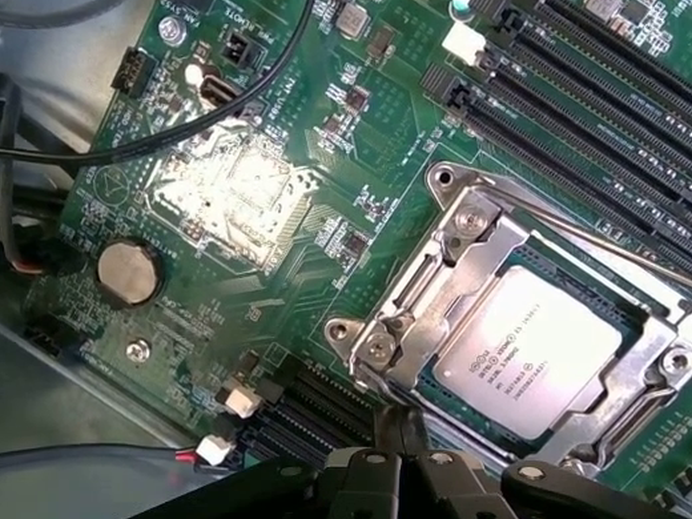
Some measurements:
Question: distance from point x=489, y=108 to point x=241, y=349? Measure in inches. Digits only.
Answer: 4

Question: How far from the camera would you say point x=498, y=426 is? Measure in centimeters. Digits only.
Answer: 15

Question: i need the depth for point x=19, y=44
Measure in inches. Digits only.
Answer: 7

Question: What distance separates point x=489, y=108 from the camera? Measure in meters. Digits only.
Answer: 0.14

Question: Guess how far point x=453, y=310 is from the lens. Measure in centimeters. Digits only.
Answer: 15

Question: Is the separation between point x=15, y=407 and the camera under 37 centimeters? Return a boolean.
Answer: True

